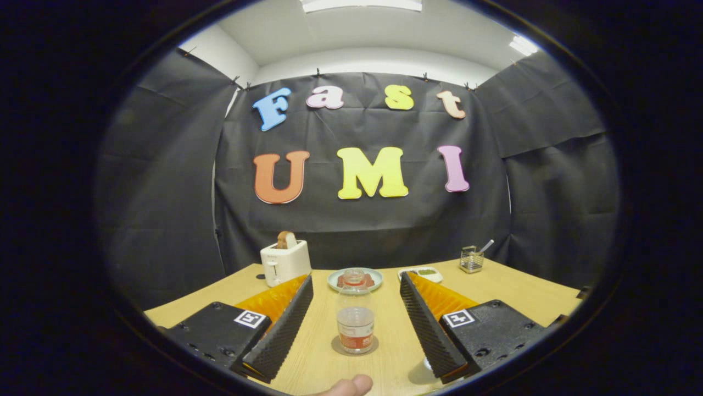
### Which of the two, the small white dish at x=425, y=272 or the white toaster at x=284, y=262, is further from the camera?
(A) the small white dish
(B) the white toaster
(A) the small white dish

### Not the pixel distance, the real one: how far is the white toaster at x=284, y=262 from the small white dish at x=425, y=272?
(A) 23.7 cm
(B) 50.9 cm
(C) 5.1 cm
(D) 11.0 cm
(B) 50.9 cm

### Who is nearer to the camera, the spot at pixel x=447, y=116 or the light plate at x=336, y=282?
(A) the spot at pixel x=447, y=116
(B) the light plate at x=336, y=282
(B) the light plate at x=336, y=282

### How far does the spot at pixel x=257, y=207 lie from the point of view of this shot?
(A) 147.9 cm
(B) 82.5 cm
(B) 82.5 cm

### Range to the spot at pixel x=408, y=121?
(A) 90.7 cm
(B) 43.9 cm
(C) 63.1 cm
(A) 90.7 cm

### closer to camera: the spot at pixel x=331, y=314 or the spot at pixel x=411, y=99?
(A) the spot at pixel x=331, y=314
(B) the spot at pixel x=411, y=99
(A) the spot at pixel x=331, y=314

